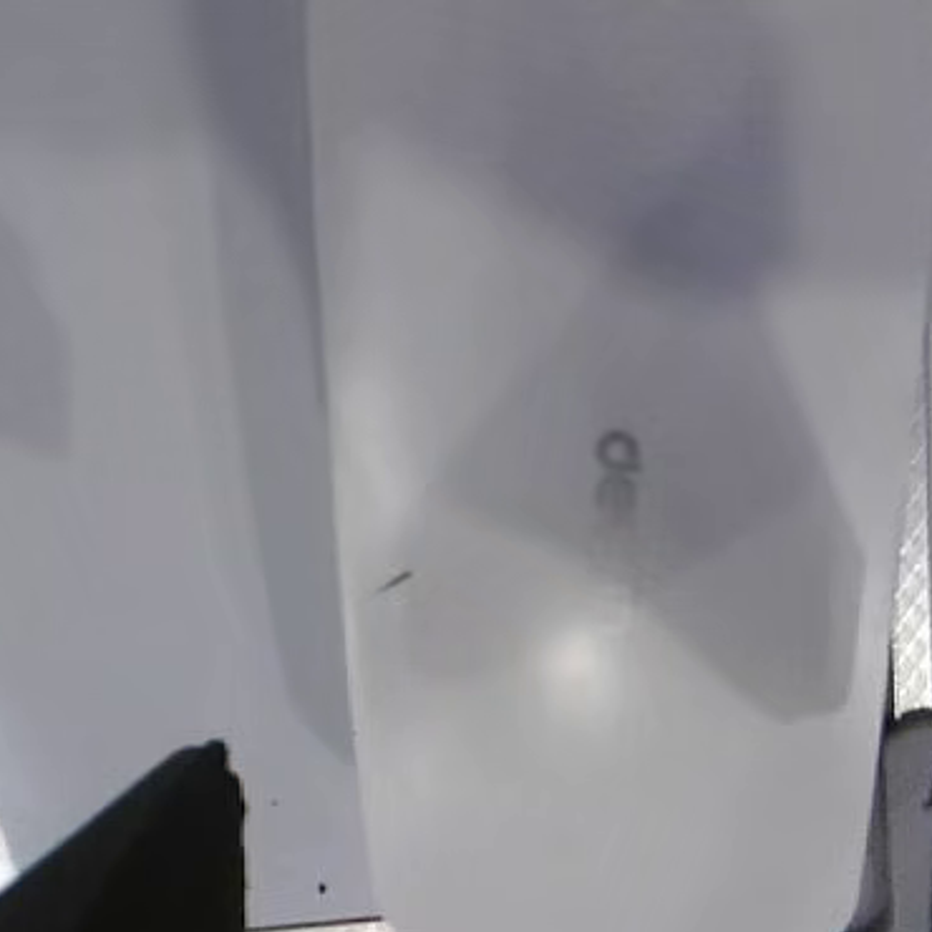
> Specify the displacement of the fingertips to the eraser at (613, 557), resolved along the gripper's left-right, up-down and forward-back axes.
Right by 4 mm, then up by 18 mm, then forward by 22 mm
